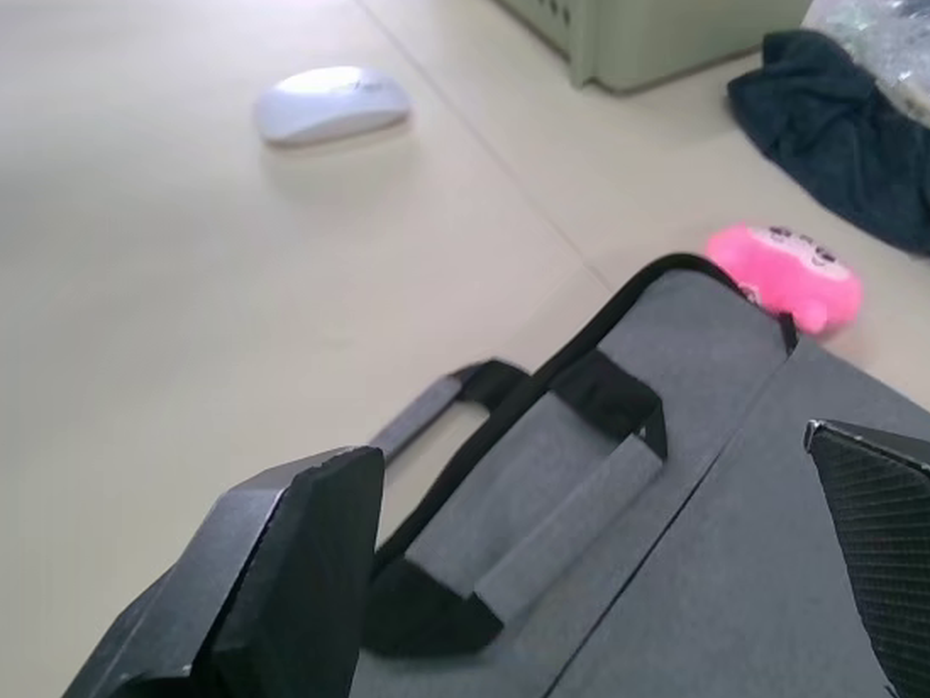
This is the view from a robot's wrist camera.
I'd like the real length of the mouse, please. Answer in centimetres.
approx. 10.9 cm

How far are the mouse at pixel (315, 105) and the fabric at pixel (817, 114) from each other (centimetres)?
approx. 39.0 cm

